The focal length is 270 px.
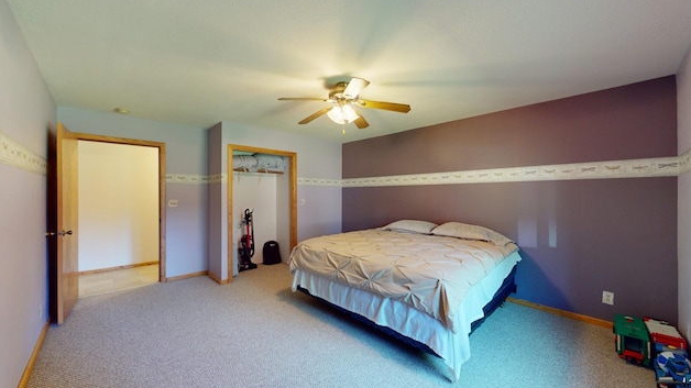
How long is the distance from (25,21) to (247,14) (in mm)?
1373

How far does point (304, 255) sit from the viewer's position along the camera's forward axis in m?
3.05

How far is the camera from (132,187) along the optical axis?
4.82 meters

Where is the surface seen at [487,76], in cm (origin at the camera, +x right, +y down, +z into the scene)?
(127, -105, 245)

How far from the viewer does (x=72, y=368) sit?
2.02 metres

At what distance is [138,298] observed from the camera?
11.0ft

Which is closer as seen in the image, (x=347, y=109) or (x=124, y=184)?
(x=347, y=109)

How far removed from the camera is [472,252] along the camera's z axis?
260 cm

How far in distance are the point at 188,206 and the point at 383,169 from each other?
3.16m

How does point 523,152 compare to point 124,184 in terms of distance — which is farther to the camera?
point 124,184

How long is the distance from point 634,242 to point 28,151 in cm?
520

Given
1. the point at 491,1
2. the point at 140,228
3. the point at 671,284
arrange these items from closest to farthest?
1. the point at 491,1
2. the point at 671,284
3. the point at 140,228

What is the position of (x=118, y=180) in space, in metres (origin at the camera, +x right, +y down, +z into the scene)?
(-3.89, -0.23, 4.69)

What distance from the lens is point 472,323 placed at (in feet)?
7.16

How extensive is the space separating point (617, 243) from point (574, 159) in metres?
0.90

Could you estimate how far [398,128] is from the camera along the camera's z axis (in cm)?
429

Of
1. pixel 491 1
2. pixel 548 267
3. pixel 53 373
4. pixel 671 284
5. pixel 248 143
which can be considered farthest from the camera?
pixel 248 143

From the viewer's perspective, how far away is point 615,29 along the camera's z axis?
69.1 inches

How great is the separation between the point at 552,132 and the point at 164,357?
4.30 meters

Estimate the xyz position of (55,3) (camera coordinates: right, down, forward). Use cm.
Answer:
(-162, -107, 154)

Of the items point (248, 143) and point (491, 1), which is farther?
point (248, 143)

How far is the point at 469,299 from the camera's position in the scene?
205cm

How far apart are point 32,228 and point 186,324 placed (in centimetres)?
147
